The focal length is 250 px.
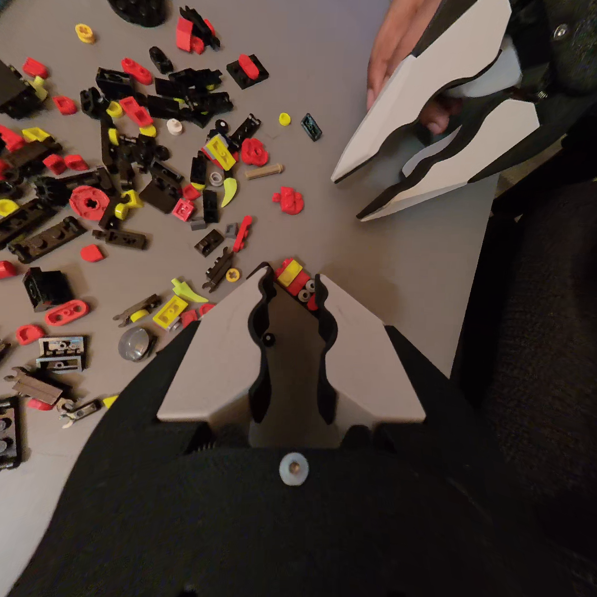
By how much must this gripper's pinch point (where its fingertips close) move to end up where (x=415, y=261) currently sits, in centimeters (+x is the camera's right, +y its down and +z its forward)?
(9.4, -1.5, 4.7)

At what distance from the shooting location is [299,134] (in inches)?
7.07

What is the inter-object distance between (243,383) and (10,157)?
0.152m

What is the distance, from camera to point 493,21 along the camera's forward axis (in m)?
0.113

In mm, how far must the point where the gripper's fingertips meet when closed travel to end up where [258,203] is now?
54

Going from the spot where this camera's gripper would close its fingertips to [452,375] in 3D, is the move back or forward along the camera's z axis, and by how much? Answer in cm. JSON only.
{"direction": "forward", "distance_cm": 4.9}

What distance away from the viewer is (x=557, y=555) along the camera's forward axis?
11.8cm

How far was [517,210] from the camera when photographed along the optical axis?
34.4 cm

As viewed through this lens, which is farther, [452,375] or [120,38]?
[452,375]

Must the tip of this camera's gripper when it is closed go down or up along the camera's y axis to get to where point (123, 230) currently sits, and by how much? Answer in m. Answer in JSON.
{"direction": "up", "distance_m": 0.020}

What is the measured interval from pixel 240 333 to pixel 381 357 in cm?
4.9

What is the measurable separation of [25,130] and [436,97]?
0.236 m

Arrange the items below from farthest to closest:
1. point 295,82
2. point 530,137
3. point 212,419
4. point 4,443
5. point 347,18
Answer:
point 347,18 > point 295,82 > point 530,137 > point 4,443 > point 212,419

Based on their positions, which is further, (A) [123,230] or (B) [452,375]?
(B) [452,375]

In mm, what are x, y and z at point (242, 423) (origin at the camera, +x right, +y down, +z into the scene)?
(-16, 35, 70)

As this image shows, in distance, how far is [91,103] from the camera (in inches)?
5.10

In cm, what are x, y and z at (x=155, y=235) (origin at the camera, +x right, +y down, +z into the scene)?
(-7.8, -3.5, 13.8)

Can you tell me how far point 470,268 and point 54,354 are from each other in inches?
11.31

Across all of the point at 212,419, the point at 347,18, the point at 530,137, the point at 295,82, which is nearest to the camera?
the point at 212,419

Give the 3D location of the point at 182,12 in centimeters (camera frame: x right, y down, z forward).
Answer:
(-7.2, -17.8, 15.6)

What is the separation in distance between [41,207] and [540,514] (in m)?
0.292

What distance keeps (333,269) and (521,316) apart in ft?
0.456

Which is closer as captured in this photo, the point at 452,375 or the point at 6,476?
the point at 6,476

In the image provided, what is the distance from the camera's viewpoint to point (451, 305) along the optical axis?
0.206 metres

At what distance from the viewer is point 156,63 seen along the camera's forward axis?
0.483 feet

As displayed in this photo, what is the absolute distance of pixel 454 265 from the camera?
214mm

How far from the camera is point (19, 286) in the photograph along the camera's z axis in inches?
4.51
